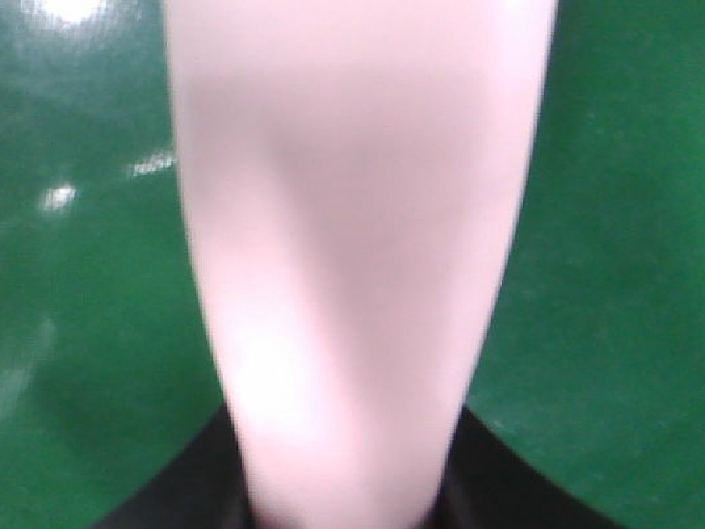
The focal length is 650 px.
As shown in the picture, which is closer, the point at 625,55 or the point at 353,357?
the point at 353,357

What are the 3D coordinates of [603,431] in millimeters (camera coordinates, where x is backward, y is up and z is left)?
(-168, -42, -63)

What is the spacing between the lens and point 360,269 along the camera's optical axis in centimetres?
7.7

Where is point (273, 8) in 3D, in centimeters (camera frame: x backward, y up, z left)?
(-6.9, 2.7, 0.8)

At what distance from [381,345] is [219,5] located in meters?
0.045

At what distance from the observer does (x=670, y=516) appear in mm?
183

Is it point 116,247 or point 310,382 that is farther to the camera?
point 116,247

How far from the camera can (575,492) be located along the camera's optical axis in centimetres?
17.5

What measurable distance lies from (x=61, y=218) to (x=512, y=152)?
0.297ft

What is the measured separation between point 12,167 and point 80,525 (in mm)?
91

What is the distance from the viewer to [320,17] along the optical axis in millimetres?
67

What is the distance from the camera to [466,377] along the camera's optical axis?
0.096m

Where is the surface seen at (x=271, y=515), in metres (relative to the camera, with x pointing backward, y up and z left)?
(-0.087, -0.033, 0.011)

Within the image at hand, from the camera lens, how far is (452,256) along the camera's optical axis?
0.079 metres

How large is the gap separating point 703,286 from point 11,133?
153 mm

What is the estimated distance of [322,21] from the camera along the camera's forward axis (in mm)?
67

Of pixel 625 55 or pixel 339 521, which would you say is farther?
pixel 625 55

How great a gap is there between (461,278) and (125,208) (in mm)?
78

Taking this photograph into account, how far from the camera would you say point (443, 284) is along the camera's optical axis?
8.0 cm

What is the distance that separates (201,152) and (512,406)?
111 mm

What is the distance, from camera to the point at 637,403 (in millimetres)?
166
